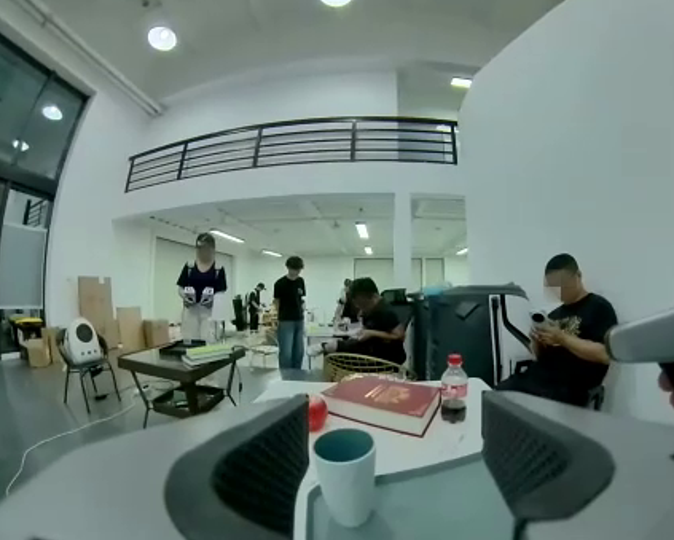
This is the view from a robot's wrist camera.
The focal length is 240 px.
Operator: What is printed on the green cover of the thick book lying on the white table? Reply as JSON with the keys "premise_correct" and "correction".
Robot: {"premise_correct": false, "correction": "The thick book on the white table has a red cover, not a green one."}
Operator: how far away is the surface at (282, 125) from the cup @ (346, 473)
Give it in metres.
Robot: 4.38
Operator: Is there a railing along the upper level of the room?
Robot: Yes, a black one.
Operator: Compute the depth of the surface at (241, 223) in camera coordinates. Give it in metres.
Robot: 5.21
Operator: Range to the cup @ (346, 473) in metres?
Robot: 0.23
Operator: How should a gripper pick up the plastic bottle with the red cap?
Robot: Grip its sides gently and keep it upright.
